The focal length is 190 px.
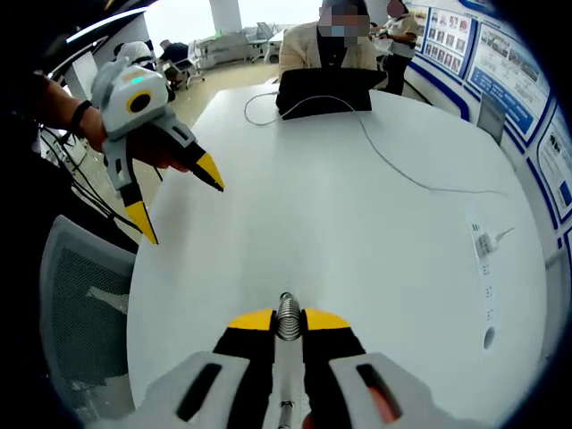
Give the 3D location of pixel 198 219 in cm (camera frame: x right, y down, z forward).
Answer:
(-13.1, -0.3, 24.9)

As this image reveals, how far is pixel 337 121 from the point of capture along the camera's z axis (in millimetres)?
347

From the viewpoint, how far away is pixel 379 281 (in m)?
0.201

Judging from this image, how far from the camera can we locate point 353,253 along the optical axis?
21.9cm

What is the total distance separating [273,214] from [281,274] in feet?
0.263

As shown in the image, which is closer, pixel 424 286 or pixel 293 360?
pixel 293 360

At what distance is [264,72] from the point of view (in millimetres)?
2267

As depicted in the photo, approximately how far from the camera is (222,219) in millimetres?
247

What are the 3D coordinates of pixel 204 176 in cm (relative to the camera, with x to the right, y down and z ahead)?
(-9.8, -5.2, 19.6)

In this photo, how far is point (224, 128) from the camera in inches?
13.78

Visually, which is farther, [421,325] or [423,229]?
[423,229]

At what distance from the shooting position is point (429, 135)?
0.337 metres

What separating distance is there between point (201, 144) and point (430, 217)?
1.435 feet

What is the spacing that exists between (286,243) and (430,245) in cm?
20.8

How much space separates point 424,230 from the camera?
227 mm

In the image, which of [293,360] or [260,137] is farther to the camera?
[260,137]

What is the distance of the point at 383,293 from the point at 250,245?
0.174m
